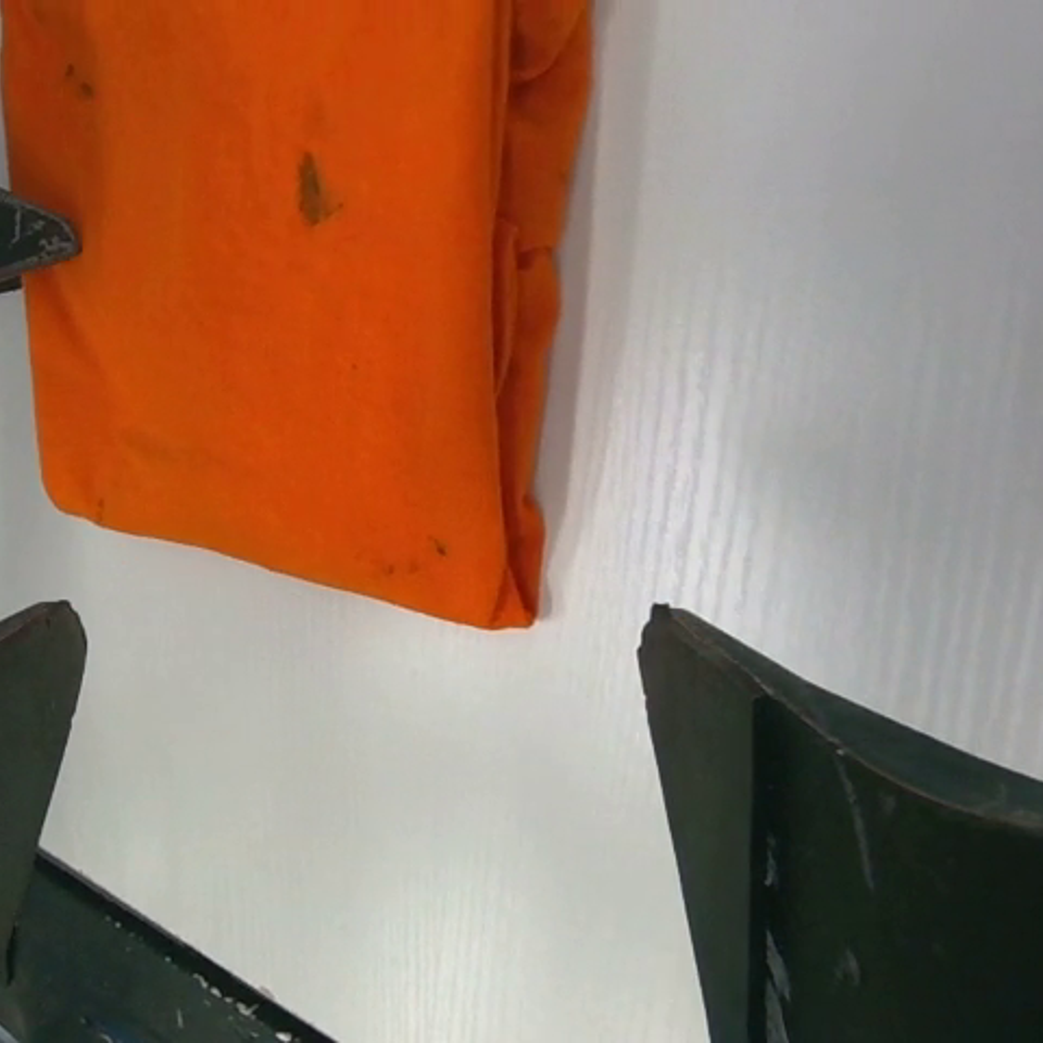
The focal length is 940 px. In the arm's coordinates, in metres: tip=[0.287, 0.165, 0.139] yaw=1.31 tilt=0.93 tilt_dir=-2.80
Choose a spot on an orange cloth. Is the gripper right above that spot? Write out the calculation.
Orange cloth: pixel (296, 153)
Where the gripper would land: (656, 525)
Error right in the image ≈ -0.102 m
Error up in the image ≈ 0.104 m
Image right, in the arm's axes = (cos(yaw), sin(yaw)) = (cos(1.31), sin(1.31)) = (0.258, 0.966)
Image up, in the arm's axes = (-sin(yaw), cos(yaw)) = (-0.966, 0.258)
Move = error right × image right + error up × image up = -0.102 × (0.258, 0.966) + 0.104 × (-0.966, 0.258) = (-0.127, -0.072) m
New position = tip + move = (0.287, 0.165) + (-0.127, -0.072) = (0.160, 0.093) m
Distance to move = √((-0.127)² + (-0.072)²) = 0.146 m
Lined up (within 0.02 m)? 0.146 ≥ 0.02, so no
